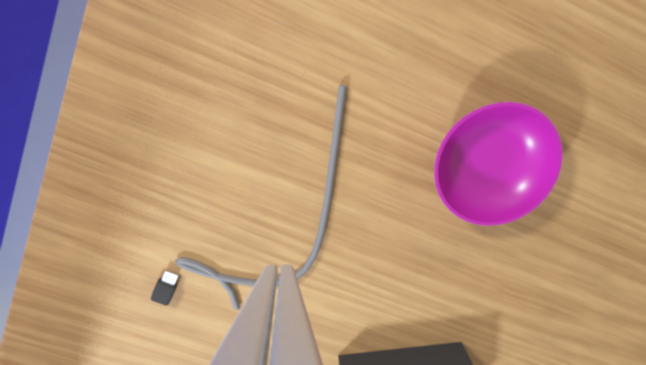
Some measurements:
What move in the plane perpendicular to the gripper's axis makes the tool tip face the plug head-on?
Options: right by 13 cm, down by 18 cm | left by 13 cm, down by 18 cm | right by 13 cm, up by 18 cm | left by 13 cm, up by 18 cm
-> left by 13 cm, down by 18 cm
quick check: the bowl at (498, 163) left or right of the tool tip
Options: left | right
-> right
How far is the surface at (84, 264) laterally from where the fingertips are?
Options: left by 20 cm | right by 20 cm
-> left by 20 cm
